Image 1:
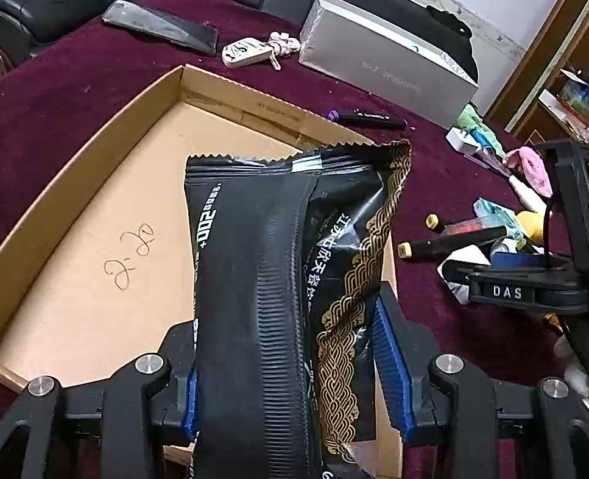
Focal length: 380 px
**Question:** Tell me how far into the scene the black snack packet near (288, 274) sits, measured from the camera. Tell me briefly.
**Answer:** It's 8.4 centimetres away.

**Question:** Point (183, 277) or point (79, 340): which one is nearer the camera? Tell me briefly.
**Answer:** Looks like point (79, 340).

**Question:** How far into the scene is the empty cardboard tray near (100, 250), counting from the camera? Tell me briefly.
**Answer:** Approximately 19.2 centimetres.

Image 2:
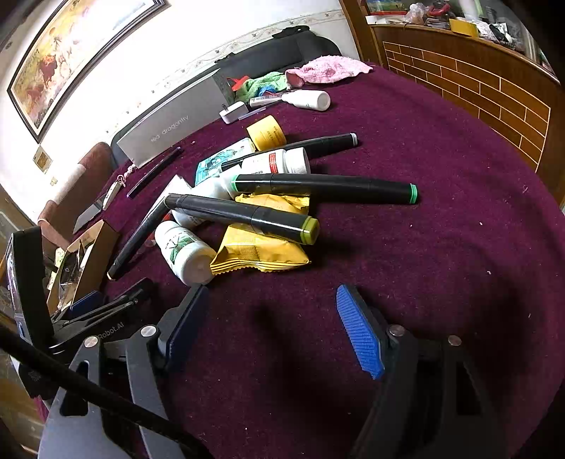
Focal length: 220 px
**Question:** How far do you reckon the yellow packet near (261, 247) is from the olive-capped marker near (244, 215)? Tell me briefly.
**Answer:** approx 2.1 centimetres

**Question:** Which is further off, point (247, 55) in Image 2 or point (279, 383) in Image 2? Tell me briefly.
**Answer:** My answer is point (247, 55) in Image 2.

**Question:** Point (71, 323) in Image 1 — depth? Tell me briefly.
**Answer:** The depth is 15.8 centimetres.

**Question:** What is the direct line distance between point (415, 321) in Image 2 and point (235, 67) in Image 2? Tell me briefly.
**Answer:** I'd say 152.1 centimetres.

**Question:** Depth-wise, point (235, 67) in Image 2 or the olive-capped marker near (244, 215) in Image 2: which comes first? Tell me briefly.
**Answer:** The olive-capped marker near (244, 215) in Image 2 is in front.

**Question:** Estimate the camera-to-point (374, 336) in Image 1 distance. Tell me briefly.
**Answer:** Point (374, 336) in Image 1 sits about 10.4 centimetres away.

